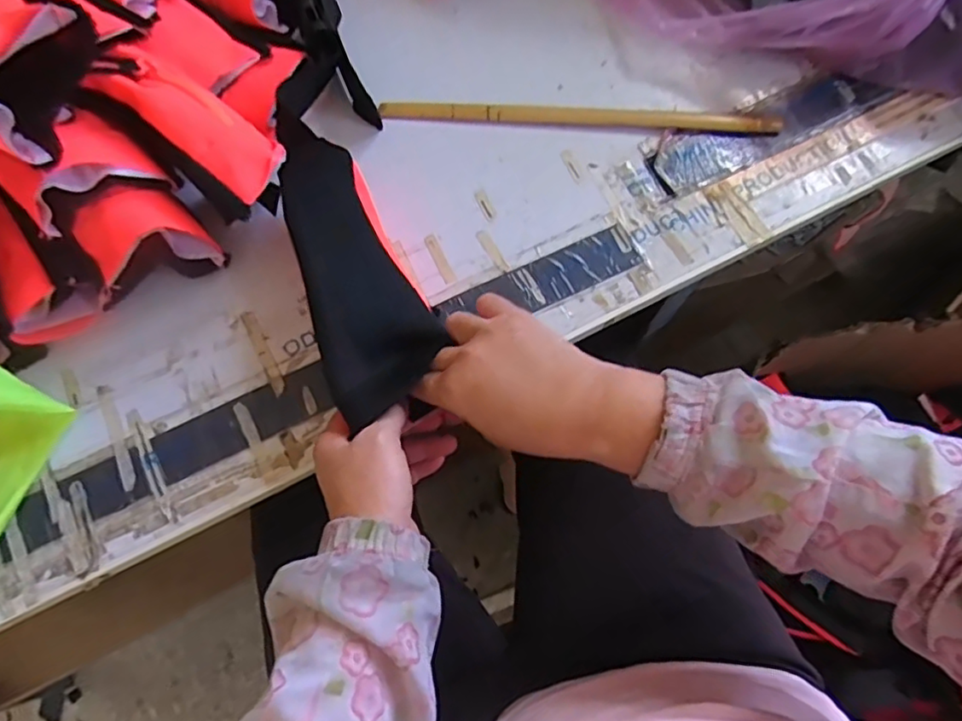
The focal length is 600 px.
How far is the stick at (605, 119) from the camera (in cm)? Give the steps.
Edges: (379, 108), (783, 126)
Real size ≈ 34.5 cm
Size in the image = √((783 − 379)² + (126 − 108)²) = 404 px
Depth = focal length × real size ÷ size in the image = 600 × 34.5 ÷ 404 = 51.2 cm
